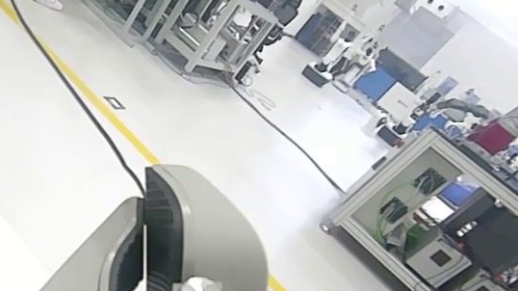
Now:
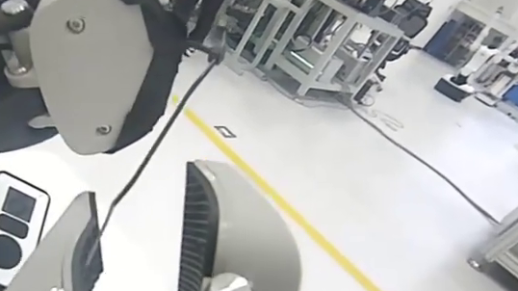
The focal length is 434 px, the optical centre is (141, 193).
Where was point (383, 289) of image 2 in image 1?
hidden
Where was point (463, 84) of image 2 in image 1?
[324, 71]
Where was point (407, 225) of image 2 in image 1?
[276, 196]
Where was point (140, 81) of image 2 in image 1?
out of view
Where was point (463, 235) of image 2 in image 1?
[317, 204]
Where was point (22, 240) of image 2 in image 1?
out of view
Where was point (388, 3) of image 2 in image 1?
out of view
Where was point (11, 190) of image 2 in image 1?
out of view
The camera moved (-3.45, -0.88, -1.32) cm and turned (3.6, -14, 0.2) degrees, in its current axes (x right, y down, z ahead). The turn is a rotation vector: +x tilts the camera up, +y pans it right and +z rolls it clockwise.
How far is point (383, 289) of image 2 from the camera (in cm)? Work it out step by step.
In image 1: hidden, so can't triangulate
Estimated depth ≈ 205.3 cm
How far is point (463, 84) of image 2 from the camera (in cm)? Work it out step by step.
In image 1: (324, 71)
Lens distortion: small
With the camera's turn undone = (324, 71) rotated by (-3.6, 14, -0.2) degrees = (461, 83)
Disparity in x = 461 - 463 = -2 px, too small to triangulate
Estimated depth ≈ 539.7 cm
